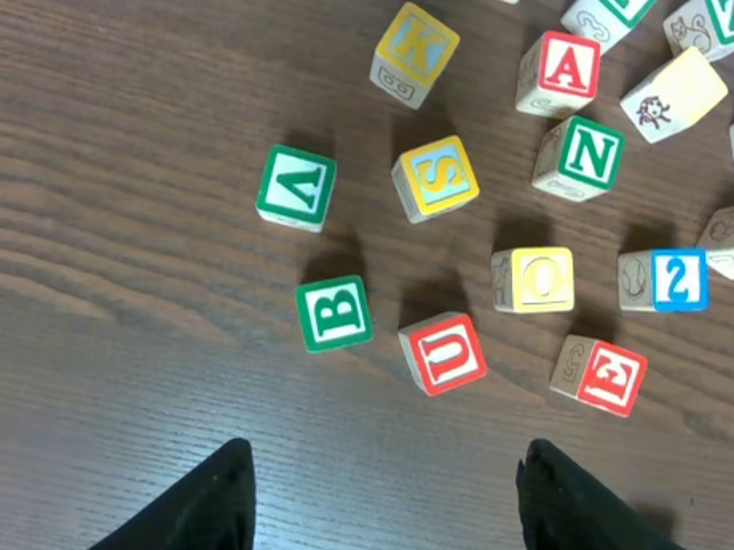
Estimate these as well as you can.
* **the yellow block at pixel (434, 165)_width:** 0.030 m.
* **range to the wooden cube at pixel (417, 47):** 0.235 m.
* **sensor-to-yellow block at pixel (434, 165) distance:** 0.235 m.
